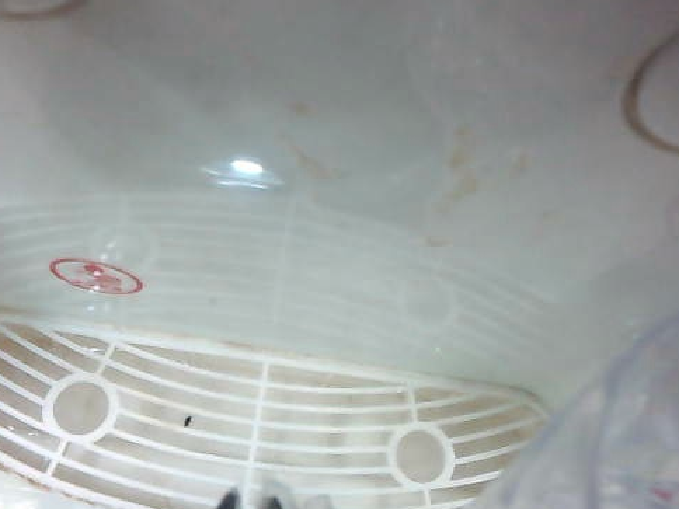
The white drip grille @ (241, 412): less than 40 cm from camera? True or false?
true
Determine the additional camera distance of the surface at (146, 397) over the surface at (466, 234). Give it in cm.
9
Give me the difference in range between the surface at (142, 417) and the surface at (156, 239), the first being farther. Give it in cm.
6
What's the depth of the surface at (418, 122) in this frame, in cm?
10
